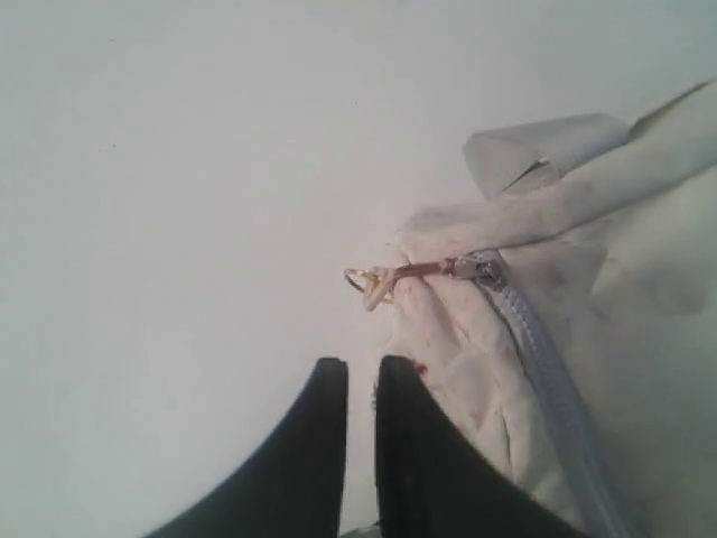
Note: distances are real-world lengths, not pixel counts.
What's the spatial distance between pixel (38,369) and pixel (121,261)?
About 8.8 centimetres, straight-line.
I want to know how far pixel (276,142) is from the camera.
43.4 centimetres.
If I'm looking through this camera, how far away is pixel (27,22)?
The camera is 47.6 centimetres from pixel (27,22).
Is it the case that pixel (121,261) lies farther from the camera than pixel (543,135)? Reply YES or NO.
YES
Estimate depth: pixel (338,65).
Maybe 46.0 centimetres.
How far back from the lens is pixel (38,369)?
Approximately 37.6 centimetres.
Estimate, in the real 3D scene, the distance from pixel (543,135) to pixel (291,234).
Close to 19.4 centimetres.
